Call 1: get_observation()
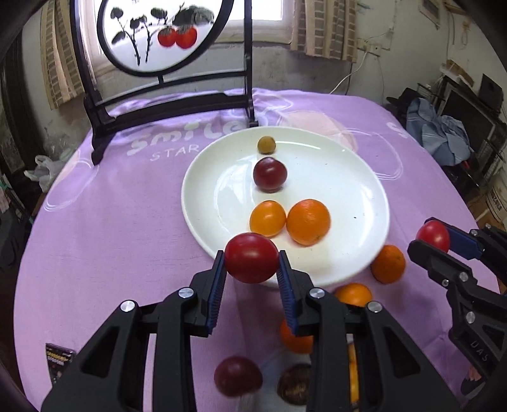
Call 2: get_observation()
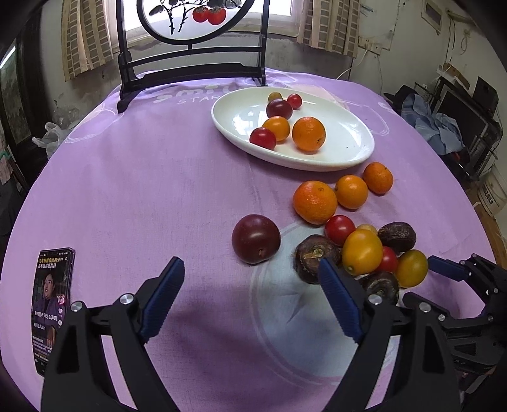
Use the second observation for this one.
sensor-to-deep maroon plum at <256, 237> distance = 14.2 cm.
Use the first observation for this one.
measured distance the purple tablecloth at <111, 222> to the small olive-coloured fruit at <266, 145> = 25.3 cm.
